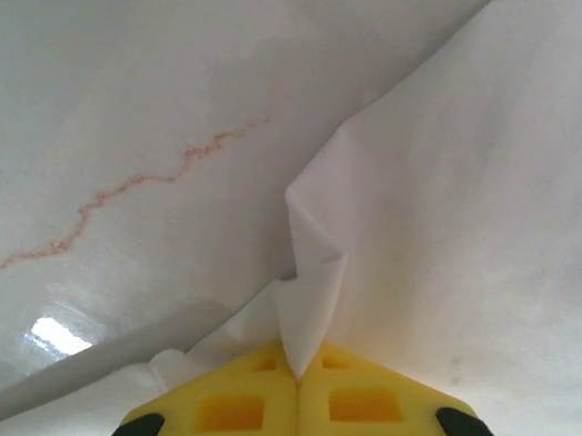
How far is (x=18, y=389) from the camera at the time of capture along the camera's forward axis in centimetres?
9.6

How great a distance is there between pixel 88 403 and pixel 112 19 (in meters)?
0.078

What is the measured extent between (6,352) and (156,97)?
0.209ft

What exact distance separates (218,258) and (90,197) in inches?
1.09

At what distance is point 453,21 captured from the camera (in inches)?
3.07

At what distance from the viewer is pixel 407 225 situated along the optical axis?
8.9 centimetres

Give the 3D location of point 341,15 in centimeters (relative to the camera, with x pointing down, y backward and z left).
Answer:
(-3.7, -7.7, -0.9)

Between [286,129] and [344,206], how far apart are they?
1.9cm

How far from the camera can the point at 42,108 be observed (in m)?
0.081

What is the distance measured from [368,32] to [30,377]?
10.0 centimetres

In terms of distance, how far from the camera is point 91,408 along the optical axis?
0.309 ft

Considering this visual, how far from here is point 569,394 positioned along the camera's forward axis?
10.0 cm

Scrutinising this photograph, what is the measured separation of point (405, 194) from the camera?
0.087 meters

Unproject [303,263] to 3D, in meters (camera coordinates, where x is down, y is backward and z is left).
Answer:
(0.009, -0.089, -0.003)

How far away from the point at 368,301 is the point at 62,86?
7.3cm

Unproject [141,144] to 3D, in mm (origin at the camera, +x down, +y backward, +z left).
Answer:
(-14, -83, 28)

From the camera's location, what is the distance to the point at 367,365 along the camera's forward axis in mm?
80

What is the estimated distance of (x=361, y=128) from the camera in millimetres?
83
